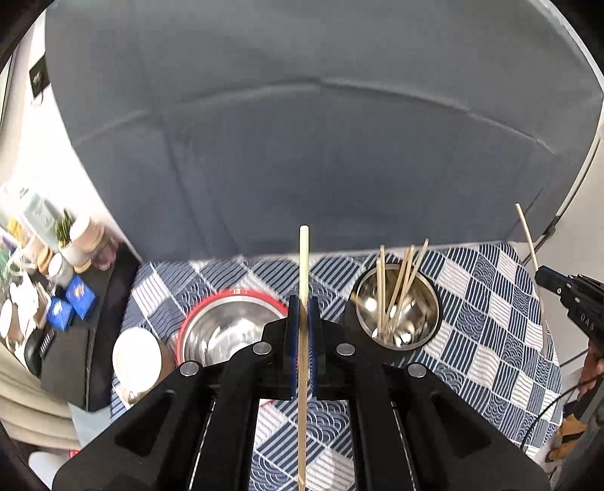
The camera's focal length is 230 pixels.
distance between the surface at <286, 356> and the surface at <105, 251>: 18 inches.
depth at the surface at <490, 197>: 14 inches.
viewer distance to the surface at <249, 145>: 10 inches.
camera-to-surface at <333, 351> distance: 3 inches.
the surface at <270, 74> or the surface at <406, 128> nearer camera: The surface at <270, 74>.
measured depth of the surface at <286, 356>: 3 inches.
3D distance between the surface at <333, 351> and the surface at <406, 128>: 11 inches.
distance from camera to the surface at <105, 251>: 13 inches.
